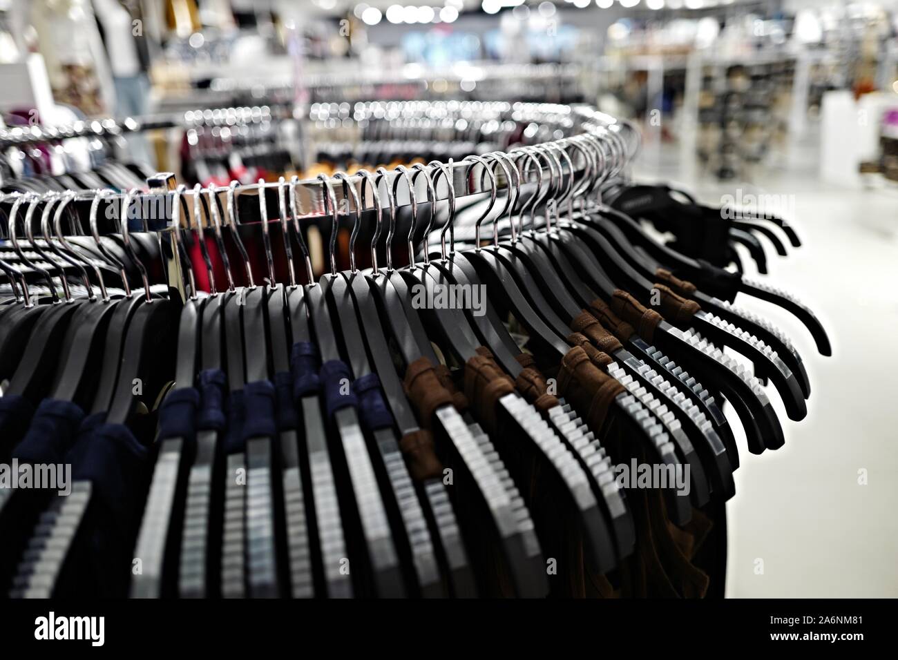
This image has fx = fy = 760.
1. How wide is the hanger hook located at (179, 241) where the fingers would close on it (centimetres)?
4.2
2. The hanger hook located at (179, 241) to the brown fabric strap located at (587, 387), how far (centimetres)?
29.6
